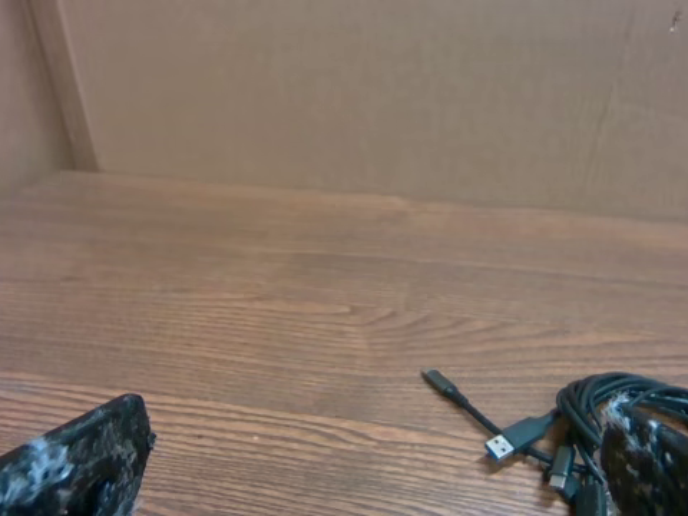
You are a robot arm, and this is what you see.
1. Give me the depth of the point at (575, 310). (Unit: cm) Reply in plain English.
40.0cm from the camera.
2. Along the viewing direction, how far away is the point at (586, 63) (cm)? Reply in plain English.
About 50.2cm from the camera.
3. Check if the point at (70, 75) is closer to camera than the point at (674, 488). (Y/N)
N
